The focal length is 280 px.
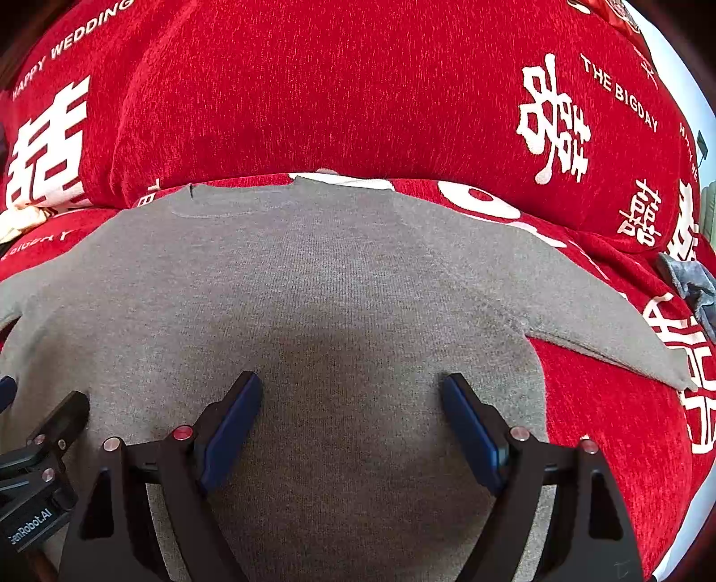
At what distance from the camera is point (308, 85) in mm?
222

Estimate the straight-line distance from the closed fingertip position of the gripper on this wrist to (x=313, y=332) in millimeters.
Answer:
31

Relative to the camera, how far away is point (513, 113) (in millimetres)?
233

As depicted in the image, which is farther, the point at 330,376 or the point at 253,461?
the point at 330,376

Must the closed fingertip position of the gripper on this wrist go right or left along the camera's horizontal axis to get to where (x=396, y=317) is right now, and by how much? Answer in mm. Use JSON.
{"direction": "right", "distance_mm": 21}

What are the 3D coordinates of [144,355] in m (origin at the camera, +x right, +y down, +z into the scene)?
(-0.107, 0.026, 0.111)

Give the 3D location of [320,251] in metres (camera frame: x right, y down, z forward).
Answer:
(-0.022, -0.036, 0.182)

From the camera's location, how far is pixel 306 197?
0.25 m

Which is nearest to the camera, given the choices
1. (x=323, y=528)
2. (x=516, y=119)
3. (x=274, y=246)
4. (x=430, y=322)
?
(x=323, y=528)

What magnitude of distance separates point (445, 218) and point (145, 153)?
15.22 inches

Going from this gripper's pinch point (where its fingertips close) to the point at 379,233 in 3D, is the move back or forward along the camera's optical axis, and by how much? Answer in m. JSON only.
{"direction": "forward", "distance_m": 0.073}

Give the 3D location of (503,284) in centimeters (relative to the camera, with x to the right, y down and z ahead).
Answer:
(10.2, -1.3, 16.5)

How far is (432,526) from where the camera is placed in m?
0.07

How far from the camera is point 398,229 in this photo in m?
0.21

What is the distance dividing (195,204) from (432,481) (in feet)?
1.00

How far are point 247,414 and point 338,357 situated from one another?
0.158 feet

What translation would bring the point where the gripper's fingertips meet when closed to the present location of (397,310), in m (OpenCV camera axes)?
(0.022, -0.033, 0.011)

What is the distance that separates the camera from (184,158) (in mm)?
265

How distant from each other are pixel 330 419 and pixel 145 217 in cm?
28.1

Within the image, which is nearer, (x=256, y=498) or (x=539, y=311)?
(x=256, y=498)

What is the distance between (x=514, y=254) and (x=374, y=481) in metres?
0.20

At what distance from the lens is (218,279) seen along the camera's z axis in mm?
156

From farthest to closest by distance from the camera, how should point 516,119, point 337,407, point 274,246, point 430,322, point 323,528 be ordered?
point 516,119 → point 274,246 → point 430,322 → point 337,407 → point 323,528

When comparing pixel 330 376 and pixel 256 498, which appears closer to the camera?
pixel 256 498

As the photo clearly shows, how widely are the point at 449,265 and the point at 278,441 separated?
0.486ft

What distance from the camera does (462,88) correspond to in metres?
0.22

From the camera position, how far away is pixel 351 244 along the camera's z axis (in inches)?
7.46
